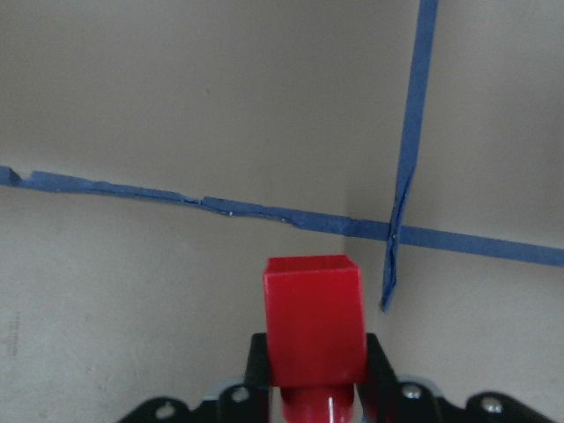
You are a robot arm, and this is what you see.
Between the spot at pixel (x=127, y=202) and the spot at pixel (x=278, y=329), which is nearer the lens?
The spot at pixel (x=278, y=329).
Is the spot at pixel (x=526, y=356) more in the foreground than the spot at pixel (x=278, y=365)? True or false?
False.
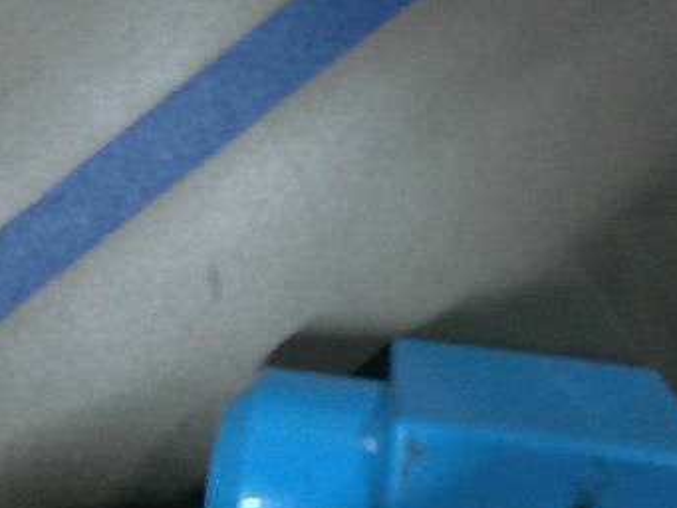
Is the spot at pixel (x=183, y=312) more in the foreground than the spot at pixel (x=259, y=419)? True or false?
False.
